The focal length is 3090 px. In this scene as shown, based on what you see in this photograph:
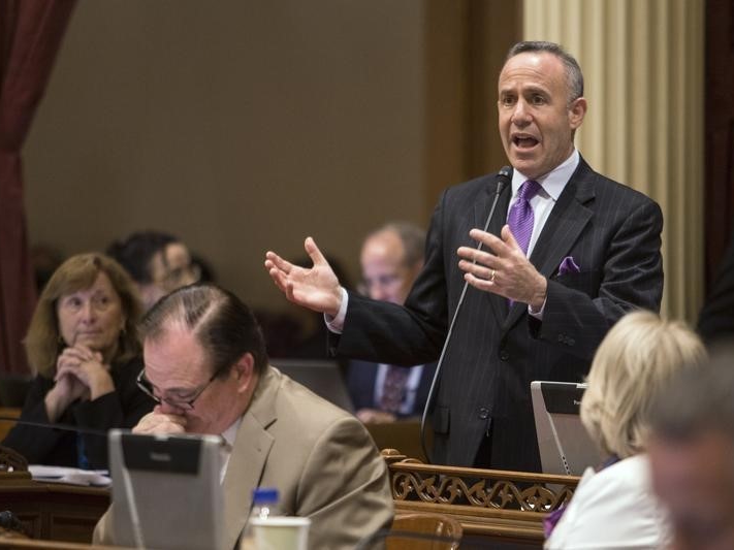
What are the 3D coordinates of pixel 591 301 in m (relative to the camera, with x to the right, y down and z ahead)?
(0.51, 0.06, 7.07)

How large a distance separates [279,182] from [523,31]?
356 inches

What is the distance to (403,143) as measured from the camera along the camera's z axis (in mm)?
19312

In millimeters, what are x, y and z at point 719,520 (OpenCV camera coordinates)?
(344, 240, 3020)

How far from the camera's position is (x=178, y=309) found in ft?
21.2

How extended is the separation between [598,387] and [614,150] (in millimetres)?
5560

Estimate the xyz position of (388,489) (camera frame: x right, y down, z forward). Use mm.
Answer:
(43, 422, 6078)

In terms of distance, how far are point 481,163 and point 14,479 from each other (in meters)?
7.18

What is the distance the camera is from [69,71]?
19730 mm

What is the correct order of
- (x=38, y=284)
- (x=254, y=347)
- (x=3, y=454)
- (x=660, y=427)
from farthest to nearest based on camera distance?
(x=38, y=284), (x=3, y=454), (x=254, y=347), (x=660, y=427)

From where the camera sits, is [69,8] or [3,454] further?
[69,8]

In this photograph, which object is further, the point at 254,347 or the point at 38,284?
the point at 38,284

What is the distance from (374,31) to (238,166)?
147 centimetres

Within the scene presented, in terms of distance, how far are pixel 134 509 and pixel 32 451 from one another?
4.72 metres

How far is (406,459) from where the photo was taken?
23.6 feet

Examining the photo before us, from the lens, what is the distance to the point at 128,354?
10458 mm

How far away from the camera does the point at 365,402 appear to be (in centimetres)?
1386

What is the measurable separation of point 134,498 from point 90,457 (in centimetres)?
450

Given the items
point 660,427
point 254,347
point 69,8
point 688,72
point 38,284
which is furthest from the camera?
point 38,284

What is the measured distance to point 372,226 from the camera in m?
19.6

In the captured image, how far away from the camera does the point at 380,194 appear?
64.1ft

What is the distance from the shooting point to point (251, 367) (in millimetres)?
6439

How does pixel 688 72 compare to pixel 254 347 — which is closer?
pixel 254 347
